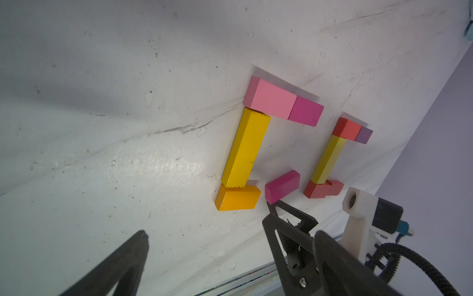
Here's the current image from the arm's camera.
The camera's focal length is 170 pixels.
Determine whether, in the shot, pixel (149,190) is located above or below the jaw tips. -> above
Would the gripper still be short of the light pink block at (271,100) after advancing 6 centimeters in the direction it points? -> yes
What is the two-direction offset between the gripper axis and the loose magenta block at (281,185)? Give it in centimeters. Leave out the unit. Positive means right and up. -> [7.6, -7.9]
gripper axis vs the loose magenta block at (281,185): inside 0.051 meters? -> no
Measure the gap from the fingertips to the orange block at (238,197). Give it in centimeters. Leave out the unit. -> 12.1
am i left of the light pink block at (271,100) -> yes
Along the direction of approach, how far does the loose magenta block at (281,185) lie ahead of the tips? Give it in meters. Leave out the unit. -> 0.141
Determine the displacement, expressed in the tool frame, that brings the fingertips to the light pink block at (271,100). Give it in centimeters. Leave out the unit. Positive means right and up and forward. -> [4.2, 4.8, 11.8]
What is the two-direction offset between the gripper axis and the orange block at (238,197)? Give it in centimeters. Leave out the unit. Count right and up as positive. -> [0.7, -6.5]
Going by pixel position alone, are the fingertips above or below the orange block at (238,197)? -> below
